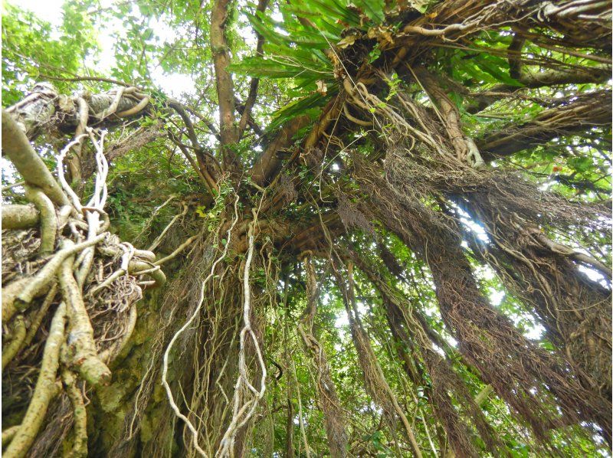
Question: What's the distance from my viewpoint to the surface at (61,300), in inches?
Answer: Depth: 47.4 in.

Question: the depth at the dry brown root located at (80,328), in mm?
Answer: 1125 mm from the camera.

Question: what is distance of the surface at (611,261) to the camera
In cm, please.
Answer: Maybe 143.0 cm.

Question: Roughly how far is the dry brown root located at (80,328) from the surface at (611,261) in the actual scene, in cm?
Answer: The distance is about 193.9 cm.

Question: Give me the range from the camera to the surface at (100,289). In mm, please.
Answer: Close to 1404 mm.

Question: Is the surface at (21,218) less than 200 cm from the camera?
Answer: Yes

